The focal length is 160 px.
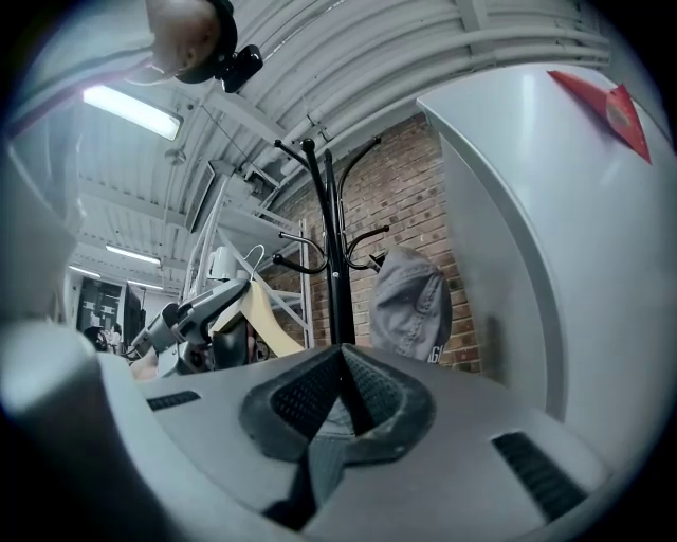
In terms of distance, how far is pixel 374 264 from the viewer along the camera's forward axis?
28.6cm

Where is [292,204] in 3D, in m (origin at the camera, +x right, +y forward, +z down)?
(-0.481, 1.521, -0.645)

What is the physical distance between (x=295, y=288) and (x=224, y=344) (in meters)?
1.058

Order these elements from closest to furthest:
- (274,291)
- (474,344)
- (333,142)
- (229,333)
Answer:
1. (229,333)
2. (474,344)
3. (274,291)
4. (333,142)

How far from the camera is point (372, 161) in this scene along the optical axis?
3.329 ft

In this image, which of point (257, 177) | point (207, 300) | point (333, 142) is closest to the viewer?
point (207, 300)

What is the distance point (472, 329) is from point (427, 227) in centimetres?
51.1

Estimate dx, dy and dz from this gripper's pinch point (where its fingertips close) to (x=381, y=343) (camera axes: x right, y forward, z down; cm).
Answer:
(6.3, 9.6, 4.9)

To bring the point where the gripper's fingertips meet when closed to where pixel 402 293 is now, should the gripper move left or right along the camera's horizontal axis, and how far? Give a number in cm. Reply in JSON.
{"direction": "right", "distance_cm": 9.2}

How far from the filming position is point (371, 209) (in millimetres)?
944

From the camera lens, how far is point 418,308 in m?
0.204

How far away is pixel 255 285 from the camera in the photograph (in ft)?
0.656

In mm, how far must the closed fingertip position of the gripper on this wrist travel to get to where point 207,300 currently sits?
163

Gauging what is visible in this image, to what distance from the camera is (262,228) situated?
38.77 inches

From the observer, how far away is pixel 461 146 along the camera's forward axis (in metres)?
0.139

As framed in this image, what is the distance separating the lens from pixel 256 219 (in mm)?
898

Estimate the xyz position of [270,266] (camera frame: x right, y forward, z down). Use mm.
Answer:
(-696, 1522, -23)

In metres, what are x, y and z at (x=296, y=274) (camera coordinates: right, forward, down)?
(-0.343, 1.240, 0.048)

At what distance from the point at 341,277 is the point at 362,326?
1.902 feet

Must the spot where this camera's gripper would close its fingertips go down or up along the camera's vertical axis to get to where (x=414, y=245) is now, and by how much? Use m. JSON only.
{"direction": "up", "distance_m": 0.170}

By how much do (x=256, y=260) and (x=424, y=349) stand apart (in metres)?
1.543

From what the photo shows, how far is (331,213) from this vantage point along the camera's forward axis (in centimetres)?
37.4

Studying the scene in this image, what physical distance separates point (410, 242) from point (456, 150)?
0.632m

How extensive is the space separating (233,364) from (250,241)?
45.17 inches

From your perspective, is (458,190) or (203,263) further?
(203,263)

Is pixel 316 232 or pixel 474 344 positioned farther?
pixel 316 232

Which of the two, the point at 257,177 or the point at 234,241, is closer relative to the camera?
the point at 234,241
